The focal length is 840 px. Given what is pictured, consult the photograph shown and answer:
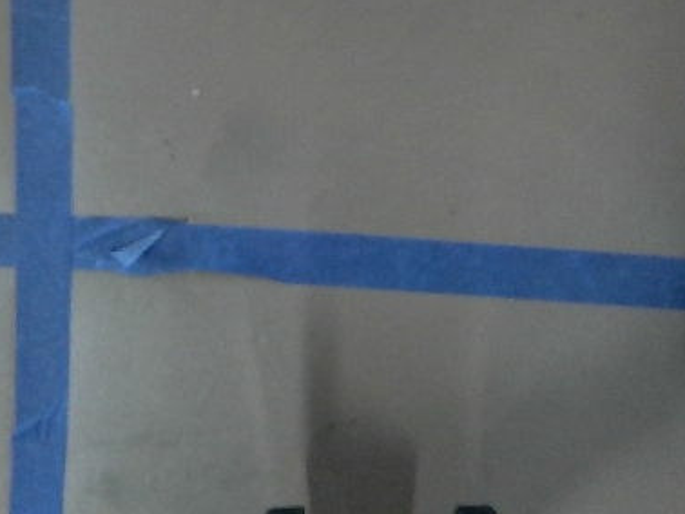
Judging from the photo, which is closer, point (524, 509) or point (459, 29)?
point (459, 29)

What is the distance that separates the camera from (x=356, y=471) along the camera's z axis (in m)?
0.16

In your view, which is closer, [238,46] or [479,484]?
[238,46]

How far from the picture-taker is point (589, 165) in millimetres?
153

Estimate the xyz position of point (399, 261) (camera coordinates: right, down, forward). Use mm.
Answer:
(10, 1, 155)

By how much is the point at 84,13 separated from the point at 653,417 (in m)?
0.13

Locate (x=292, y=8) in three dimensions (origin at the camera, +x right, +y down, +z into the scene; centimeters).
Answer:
(-0.9, -4.3, 14.4)

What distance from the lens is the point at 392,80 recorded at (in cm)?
14.8

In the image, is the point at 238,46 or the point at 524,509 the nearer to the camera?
the point at 238,46

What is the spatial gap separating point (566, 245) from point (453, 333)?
26 millimetres

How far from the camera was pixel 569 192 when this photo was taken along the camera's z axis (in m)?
0.15

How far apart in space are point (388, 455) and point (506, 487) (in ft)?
0.08

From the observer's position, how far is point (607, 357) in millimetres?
161

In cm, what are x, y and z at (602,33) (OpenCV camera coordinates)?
(4.5, -3.9, 14.8)

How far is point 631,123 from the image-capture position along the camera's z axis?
152 mm

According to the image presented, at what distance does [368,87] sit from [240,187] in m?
0.03

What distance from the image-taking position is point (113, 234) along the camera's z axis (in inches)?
5.93

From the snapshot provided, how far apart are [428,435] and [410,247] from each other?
3.7cm

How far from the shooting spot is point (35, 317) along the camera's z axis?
0.15 meters

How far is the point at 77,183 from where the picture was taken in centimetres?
14.8
